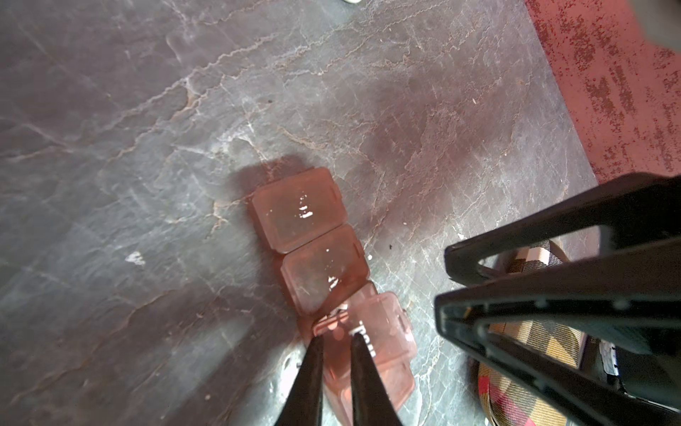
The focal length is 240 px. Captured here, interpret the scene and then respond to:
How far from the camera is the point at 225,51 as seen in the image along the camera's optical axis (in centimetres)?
12.5

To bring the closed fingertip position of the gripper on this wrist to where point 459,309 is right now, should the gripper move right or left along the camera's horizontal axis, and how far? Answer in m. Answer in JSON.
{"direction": "right", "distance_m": 0.043}

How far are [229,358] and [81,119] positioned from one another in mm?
106

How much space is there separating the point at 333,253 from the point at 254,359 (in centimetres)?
5.6

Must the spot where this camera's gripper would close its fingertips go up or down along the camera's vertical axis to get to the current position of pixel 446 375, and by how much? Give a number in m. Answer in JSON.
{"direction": "down", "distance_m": 0.053}

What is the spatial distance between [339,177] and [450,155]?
0.118 metres

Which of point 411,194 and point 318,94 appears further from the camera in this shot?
point 411,194

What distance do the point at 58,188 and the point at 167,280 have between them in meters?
0.048

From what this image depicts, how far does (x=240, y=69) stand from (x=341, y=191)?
0.082 metres

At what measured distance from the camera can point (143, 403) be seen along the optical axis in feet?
0.286

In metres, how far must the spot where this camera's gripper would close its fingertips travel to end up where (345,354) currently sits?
0.010

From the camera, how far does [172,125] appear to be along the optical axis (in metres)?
0.107

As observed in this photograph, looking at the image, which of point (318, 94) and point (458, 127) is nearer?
point (318, 94)

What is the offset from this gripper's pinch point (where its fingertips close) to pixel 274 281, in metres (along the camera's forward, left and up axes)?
(0.023, 0.030, 0.019)

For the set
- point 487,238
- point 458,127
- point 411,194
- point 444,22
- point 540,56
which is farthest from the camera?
point 540,56

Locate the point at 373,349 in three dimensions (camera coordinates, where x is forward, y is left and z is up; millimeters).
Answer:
(106, -16, -57)

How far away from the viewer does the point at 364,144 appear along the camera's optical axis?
0.161 meters

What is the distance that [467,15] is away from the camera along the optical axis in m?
0.271

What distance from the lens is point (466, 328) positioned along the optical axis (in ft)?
0.272

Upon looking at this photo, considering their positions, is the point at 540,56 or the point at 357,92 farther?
the point at 540,56

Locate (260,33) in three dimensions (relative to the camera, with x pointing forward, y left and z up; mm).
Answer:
(137, 44, 95)

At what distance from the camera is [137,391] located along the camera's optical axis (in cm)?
8.7

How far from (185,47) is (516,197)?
304 millimetres

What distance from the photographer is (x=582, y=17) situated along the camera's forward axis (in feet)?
1.254

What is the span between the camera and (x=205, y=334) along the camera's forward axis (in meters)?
0.100

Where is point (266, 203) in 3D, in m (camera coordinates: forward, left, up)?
(0.099, 0.030, 0.003)

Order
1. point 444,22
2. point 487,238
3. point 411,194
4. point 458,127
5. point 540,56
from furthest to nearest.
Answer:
point 540,56 > point 444,22 > point 458,127 > point 411,194 > point 487,238
